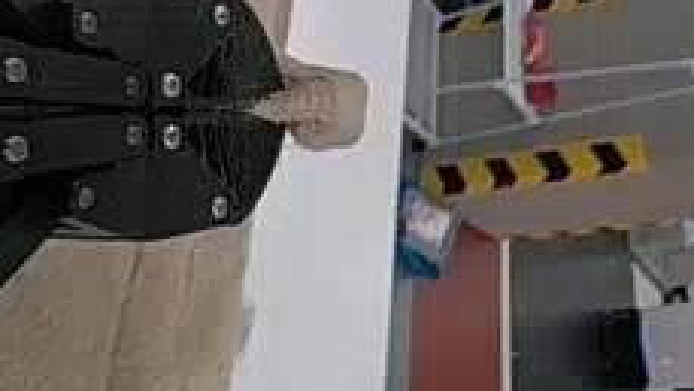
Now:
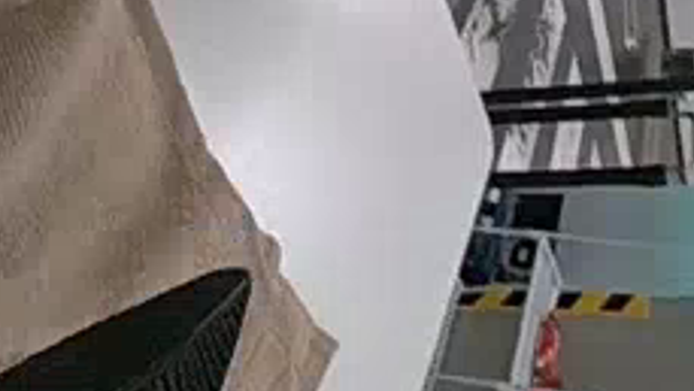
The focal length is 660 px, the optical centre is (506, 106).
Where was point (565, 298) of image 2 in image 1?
[541, 1]
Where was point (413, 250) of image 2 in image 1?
out of view
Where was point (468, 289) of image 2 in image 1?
[448, 15]
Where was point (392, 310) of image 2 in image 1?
out of view
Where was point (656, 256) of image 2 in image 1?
out of view
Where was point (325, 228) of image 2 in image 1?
out of view
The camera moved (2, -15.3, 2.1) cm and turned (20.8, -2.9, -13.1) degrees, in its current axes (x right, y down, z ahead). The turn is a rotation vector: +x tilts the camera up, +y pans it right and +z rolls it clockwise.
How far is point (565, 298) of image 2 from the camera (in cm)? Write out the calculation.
Match in image 1: (541, 1)
Lens distortion: small
Without the rotation = (541, 1) rotated by (-20.8, 2.9, 13.1) degrees = (571, 256)
Disparity in y = 256 - 298 = -42 px
Pixels from centre = 256 - 106 = 150 px
Depth = (focal length * move down - pixels from centre * move ahead) / disparity = (660 * (-15.3) - 150 * 2.1) / (-42) = (-10098 - 315) / (-42) = -10413 / (-42) = 247.9 cm
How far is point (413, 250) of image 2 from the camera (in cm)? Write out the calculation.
Match in image 1: out of view, so can't triangulate
Estimated depth ≈ 58.3 cm
